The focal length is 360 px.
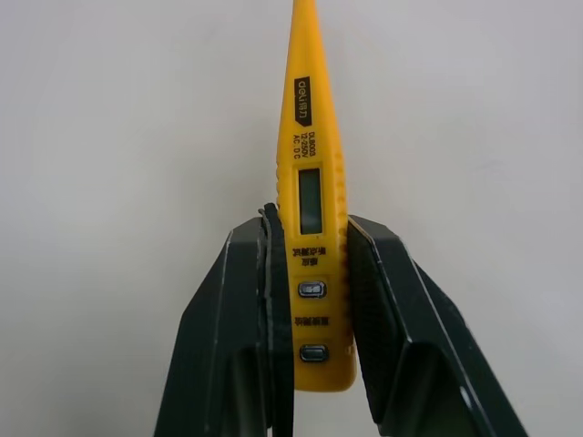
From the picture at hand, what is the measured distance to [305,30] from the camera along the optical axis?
0.316 ft

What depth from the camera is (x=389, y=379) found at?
0.062 metres

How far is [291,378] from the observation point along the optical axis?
62 mm

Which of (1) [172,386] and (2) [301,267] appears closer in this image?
(1) [172,386]

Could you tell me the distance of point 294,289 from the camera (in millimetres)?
84

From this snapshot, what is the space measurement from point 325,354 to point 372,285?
24mm

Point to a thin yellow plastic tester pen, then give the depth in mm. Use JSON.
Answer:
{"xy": [309, 137], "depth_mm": 89}

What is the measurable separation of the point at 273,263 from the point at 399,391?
0.106ft

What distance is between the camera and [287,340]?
62 mm

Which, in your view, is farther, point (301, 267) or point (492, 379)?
point (301, 267)

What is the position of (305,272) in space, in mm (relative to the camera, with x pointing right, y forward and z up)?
(4, 85, -13)

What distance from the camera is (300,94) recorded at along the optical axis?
3.66 inches

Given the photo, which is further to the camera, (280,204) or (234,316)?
(280,204)

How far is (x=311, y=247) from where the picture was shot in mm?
86

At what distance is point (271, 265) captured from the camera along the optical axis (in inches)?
2.82

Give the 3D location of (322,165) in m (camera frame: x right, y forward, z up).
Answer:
(0.008, 0.088, 0.013)
